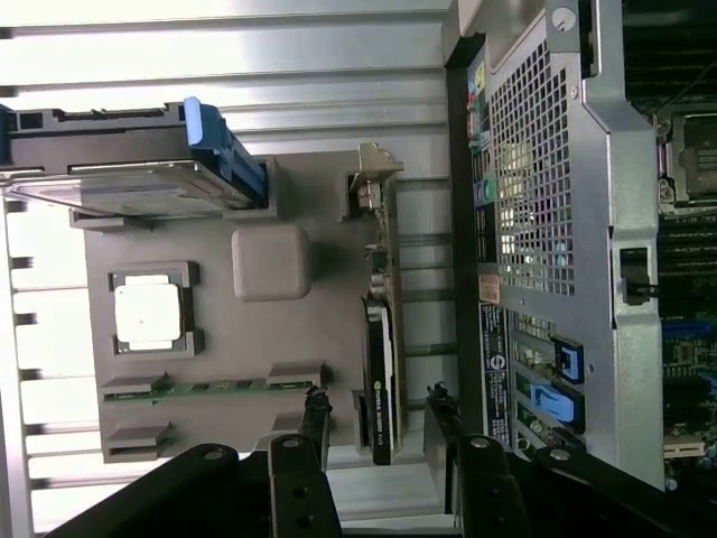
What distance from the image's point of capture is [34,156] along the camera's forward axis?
0.513ft

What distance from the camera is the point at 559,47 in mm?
162

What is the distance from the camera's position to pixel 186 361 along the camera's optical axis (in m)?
0.308

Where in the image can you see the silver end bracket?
(378, 181)

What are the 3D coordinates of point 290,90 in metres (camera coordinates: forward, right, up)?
(0.312, -0.047, 0.131)

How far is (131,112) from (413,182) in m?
0.200

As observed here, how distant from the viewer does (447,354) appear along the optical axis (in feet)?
1.049

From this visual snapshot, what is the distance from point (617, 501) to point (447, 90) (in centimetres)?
27.5

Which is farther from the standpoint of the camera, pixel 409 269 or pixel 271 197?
pixel 409 269

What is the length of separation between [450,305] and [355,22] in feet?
0.698

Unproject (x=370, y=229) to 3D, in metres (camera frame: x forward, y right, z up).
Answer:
(0.312, 0.009, 0.032)

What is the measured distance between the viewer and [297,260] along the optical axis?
0.169m

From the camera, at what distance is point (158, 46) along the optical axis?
0.310 m

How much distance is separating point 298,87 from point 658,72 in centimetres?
24.7

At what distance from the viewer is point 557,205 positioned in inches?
7.39

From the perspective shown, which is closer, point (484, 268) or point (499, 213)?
point (499, 213)

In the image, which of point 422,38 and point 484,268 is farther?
point 422,38

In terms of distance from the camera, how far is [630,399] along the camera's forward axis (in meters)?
0.151
